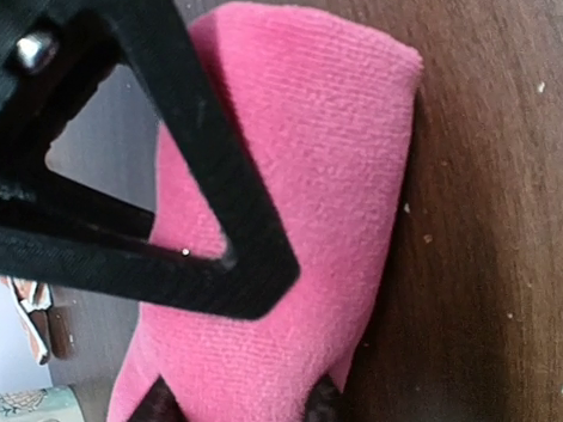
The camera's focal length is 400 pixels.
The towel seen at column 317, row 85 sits 2.9 in from the gripper's fingertips.
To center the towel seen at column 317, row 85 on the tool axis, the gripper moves 0.5 in right and 2.9 in up.
